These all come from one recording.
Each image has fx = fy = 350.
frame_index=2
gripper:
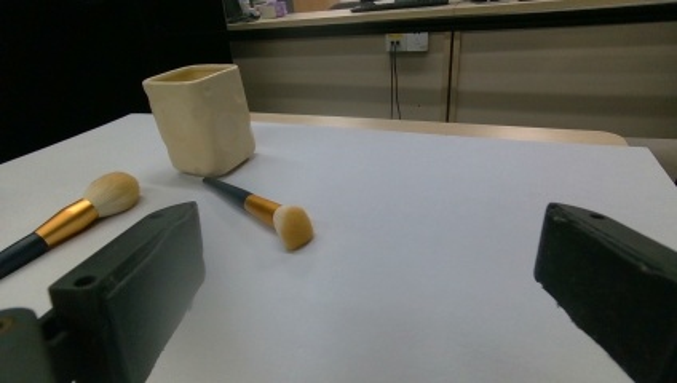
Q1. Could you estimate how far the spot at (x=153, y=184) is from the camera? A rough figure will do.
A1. 395 mm

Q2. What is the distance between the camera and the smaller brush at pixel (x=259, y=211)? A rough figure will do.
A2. 299 mm

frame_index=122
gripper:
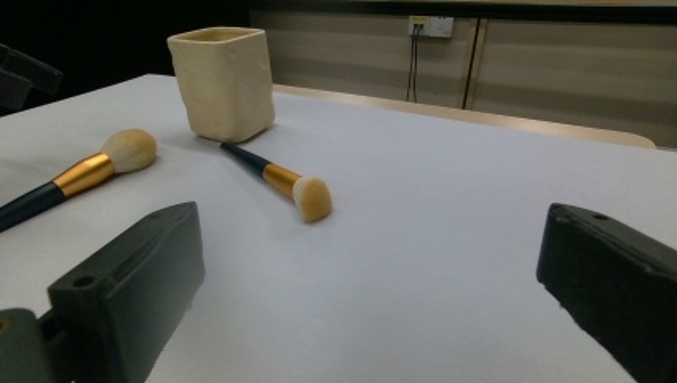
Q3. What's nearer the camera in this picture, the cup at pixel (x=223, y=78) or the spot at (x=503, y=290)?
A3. The spot at (x=503, y=290)

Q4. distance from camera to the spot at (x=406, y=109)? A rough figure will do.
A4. 525 mm

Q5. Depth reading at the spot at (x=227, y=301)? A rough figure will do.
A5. 207 mm

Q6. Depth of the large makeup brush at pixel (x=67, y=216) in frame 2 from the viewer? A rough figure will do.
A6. 310 mm

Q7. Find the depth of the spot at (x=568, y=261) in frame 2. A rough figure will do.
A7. 79 mm

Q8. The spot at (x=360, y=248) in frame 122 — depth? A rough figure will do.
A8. 242 mm

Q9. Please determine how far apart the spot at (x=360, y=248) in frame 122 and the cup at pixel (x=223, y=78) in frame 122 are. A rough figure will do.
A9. 220 mm

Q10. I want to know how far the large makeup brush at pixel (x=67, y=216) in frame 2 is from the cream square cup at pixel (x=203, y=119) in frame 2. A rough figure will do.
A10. 149 mm

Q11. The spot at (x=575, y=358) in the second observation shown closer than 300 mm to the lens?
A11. Yes

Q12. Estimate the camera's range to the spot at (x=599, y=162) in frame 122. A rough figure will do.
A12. 336 mm

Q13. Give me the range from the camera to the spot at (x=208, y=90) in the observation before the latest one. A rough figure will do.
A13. 346 mm

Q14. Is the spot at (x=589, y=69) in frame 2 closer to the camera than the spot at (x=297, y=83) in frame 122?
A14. Yes

